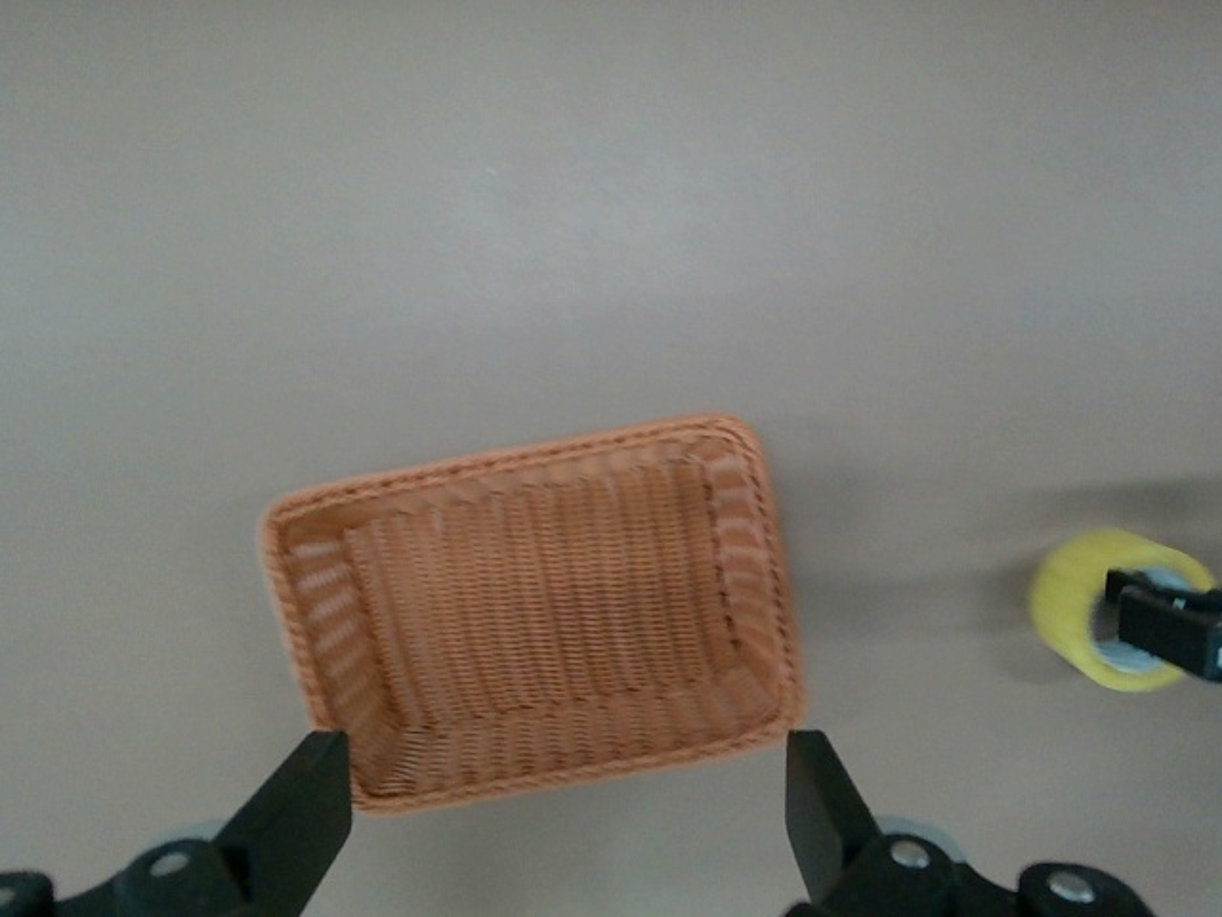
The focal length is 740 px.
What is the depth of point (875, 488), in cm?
55.4
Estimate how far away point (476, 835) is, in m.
0.600
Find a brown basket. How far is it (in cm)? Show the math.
Location: (554, 612)
Edges: (295, 659), (784, 572)
Size in pixels = √((784 − 295)² + (659 − 572)²) = 497 px
True size ≈ 34.0 cm
Distance from the camera = focal length × true size / size in pixels = 740 × 34.0 / 497 = 50.6 cm
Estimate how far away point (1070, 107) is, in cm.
50.9
